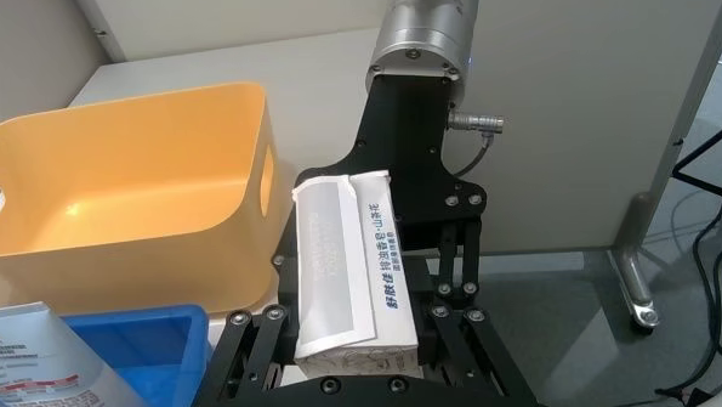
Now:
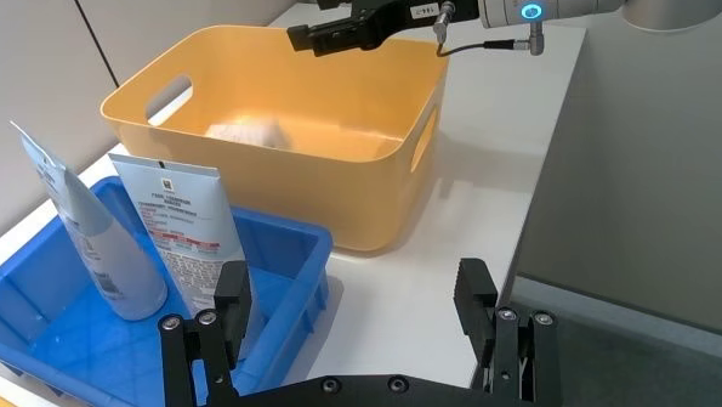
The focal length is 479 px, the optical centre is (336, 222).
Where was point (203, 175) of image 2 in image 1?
[28, 313]
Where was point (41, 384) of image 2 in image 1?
out of view
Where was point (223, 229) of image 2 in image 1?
[75, 358]
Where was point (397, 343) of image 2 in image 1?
hidden
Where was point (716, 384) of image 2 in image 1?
[585, 291]
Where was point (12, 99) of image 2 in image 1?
out of view
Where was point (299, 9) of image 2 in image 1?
[104, 72]
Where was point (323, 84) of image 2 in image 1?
[149, 150]
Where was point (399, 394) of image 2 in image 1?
on the gripper
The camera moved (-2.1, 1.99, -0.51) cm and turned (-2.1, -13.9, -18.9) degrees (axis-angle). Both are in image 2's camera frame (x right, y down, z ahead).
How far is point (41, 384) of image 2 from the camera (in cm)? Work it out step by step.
Match in image 1: out of view, so can't triangulate
Depth: about 38.0 cm
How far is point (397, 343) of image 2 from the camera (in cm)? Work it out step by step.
Match in image 1: hidden, so can't triangulate
Depth: about 38.1 cm
